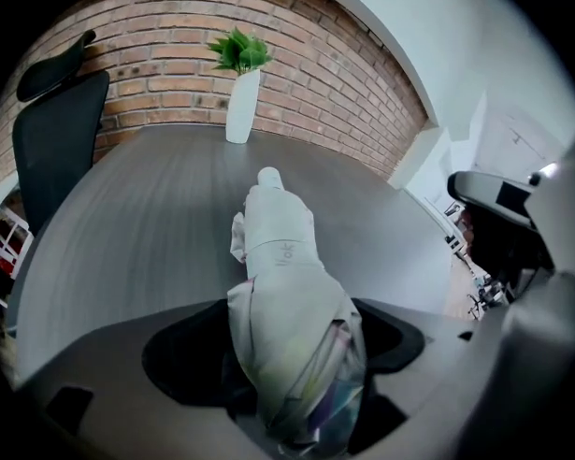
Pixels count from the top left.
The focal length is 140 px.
Measured from the camera, the point at (x=166, y=190) is 0.158 m away.
In the real scene, the folded umbrella at (x=282, y=272) and the point at (x=396, y=241) are separated by 0.289 m, point to point.
Comparing the point at (x=247, y=159) and the folded umbrella at (x=282, y=272), the more distant object is the point at (x=247, y=159).
The distance from the camera to the point at (x=216, y=140) is 0.329 m.
The estimated depth of the point at (x=354, y=287) from the camera is 0.147 m.
